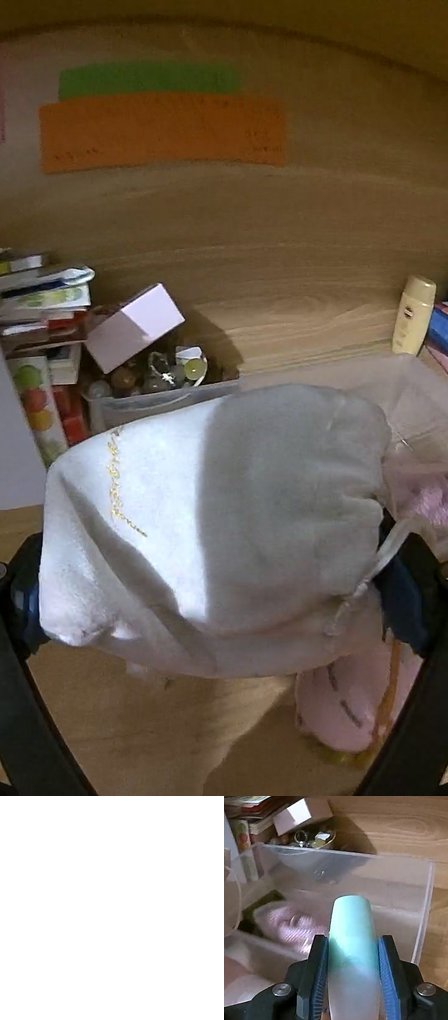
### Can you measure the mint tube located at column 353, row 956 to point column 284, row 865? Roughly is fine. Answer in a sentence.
I'd say 0.27 m.

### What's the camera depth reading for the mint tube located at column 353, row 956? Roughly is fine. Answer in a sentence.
The mint tube located at column 353, row 956 sits about 0.11 m away.

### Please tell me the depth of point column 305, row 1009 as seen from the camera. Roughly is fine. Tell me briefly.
Approximately 0.07 m.

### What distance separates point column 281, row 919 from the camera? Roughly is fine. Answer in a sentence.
The camera is 0.19 m from point column 281, row 919.

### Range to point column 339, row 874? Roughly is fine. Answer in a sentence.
It's about 0.32 m away.

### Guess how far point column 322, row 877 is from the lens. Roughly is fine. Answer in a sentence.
Its depth is about 0.34 m.

